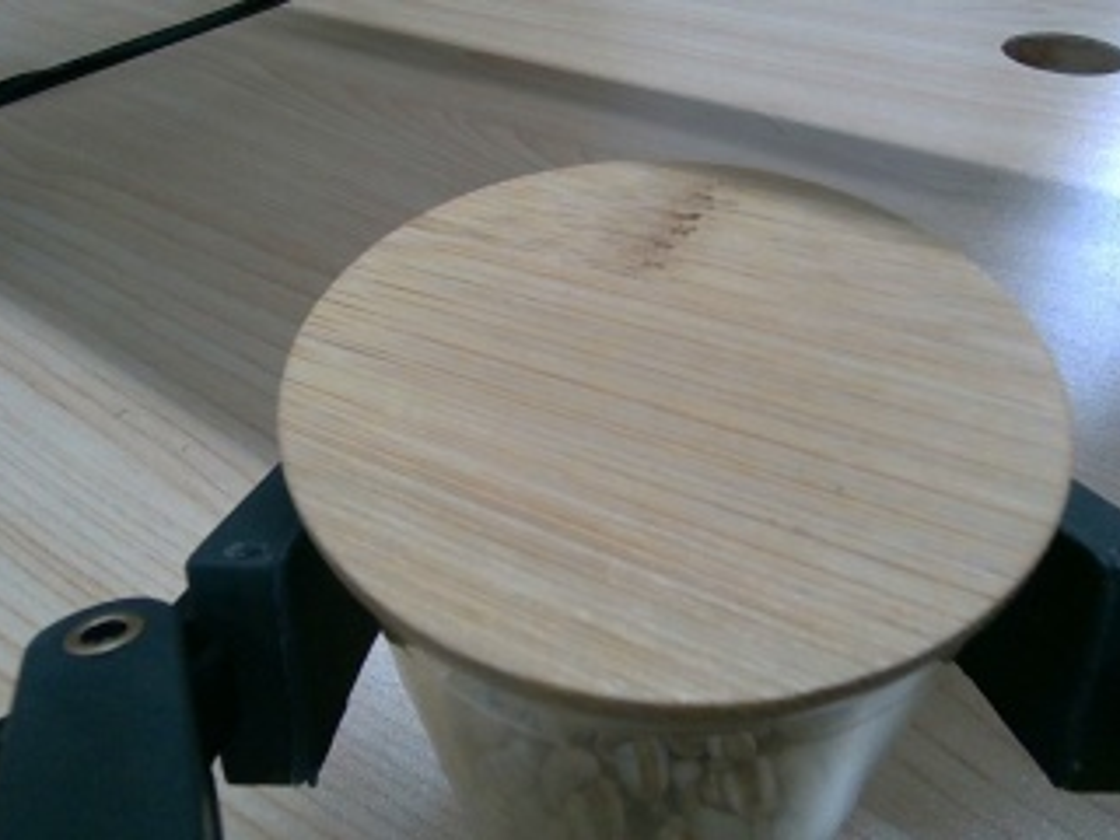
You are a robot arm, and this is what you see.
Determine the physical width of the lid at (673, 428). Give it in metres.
0.055 metres
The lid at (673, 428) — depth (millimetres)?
54 millimetres
